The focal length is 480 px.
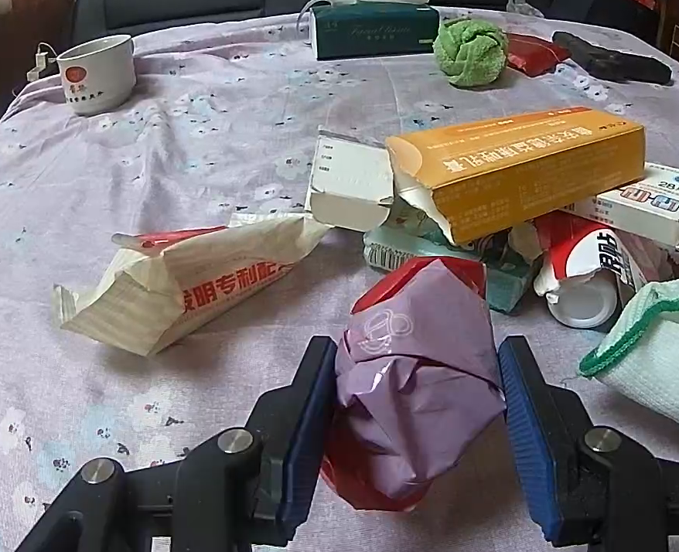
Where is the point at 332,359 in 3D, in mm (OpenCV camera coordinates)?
(-2, 20, 115)

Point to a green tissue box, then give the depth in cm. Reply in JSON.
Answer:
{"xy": [376, 27], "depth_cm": 47.4}

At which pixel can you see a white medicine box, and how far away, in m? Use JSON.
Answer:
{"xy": [653, 200], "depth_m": 0.160}

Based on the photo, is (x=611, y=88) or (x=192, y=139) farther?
(x=611, y=88)

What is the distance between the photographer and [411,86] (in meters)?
0.411

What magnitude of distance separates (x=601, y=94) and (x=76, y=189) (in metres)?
0.466

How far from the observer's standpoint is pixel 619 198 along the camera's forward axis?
0.165 m

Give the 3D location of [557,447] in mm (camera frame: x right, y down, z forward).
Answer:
(38, 32, 76)

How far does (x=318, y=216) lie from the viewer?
18.8cm

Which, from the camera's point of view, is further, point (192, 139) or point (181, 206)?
point (192, 139)

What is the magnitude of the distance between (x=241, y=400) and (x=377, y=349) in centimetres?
8.6

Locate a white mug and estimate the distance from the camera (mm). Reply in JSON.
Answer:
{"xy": [98, 73], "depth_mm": 396}

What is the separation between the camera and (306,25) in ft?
1.798

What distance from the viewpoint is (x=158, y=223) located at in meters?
0.259

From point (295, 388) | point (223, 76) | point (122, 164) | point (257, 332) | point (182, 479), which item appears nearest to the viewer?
point (182, 479)

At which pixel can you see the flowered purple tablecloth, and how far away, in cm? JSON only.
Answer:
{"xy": [36, 407], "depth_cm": 16.8}

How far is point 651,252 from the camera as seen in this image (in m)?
0.187

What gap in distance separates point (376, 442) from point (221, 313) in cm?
11.9

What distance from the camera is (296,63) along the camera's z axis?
19.09 inches

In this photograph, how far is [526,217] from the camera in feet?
0.551

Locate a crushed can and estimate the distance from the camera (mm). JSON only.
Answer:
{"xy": [585, 267], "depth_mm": 163}

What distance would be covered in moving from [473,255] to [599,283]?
0.181ft

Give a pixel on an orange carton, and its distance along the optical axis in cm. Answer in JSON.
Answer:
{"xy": [523, 169], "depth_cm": 16.0}
